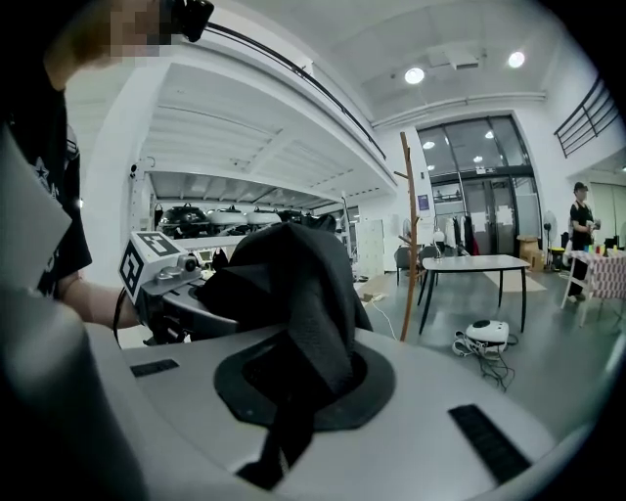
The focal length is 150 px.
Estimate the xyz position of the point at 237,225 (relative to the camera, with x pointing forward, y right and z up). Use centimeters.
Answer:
(91.2, -49.6, 15.2)

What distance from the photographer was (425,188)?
3539 mm

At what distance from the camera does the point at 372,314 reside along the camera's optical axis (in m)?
1.891

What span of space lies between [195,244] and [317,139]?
184.9cm

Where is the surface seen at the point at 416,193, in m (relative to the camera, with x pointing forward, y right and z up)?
(3.742, 3.094, 1.648)

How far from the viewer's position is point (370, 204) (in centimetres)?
472.3

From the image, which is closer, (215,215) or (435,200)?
(215,215)

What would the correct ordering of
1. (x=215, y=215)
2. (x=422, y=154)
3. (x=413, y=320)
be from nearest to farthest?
1. (x=215, y=215)
2. (x=413, y=320)
3. (x=422, y=154)

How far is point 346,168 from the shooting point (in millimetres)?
2945

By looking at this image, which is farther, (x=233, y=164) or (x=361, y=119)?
(x=361, y=119)

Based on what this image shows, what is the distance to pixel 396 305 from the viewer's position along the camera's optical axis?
6.603ft

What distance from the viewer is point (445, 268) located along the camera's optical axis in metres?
1.126

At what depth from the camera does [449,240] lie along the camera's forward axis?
3.174m

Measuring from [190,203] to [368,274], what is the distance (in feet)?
15.040

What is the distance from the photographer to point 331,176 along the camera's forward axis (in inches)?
128.64

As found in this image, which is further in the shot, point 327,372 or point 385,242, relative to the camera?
point 385,242

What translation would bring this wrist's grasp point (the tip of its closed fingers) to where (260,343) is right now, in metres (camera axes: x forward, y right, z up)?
(-0.008, -0.033, -0.020)

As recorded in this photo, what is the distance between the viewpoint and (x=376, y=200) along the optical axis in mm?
4579

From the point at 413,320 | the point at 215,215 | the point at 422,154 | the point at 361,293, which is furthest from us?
the point at 422,154

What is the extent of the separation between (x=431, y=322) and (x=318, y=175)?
338.0 centimetres

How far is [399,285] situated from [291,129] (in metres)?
3.414

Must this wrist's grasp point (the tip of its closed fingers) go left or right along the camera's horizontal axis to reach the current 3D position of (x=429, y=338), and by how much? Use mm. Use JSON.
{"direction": "right", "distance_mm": 1226}

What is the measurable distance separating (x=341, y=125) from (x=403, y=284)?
10.529 ft

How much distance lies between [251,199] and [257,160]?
119.0cm

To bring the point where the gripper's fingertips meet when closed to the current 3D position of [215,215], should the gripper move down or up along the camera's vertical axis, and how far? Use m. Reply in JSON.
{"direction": "up", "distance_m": 0.271}

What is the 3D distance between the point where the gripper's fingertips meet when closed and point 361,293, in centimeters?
313.6

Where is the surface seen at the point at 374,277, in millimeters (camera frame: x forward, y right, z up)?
(3978, 1750, -820)
